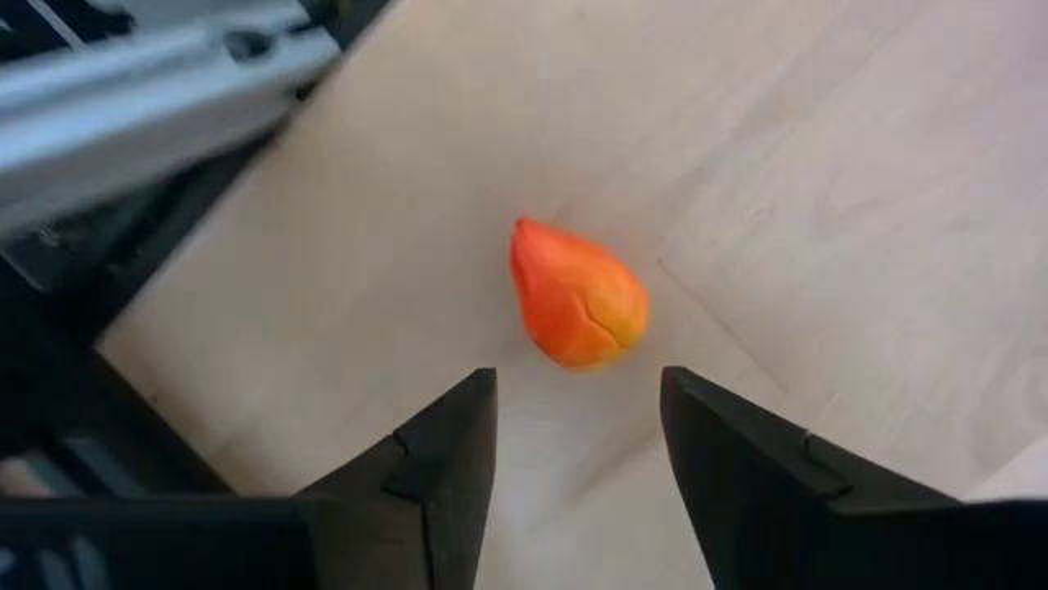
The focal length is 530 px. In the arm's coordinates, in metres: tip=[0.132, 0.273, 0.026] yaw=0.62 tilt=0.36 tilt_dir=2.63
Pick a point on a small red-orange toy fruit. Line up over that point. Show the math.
Small red-orange toy fruit: at (583, 295)
Going straight down, the gripper lands at: (584, 370)
Offset right in the image: about 0.001 m
Offset up in the image: about 0.019 m
Image right, in the arm's axes = (cos(yaw), sin(yaw)) = (cos(0.62), sin(0.62)) = (0.814, 0.581)
Image up, in the arm's axes = (-sin(yaw), cos(yaw)) = (-0.581, 0.814)
Move = offset right * image right + offset up * image up = 0.001 * (0.814, 0.581) + 0.019 * (-0.581, 0.814) = (-0.010, 0.016) m
Goal = tip + move = (0.132, 0.273) + (-0.010, 0.016) = (0.122, 0.289) m
Length of the move = sqrt((-0.010)^2 + 0.016^2) = 0.019 m
Lined up already (within 0.02 m)? 0.019 < 0.02, so yes
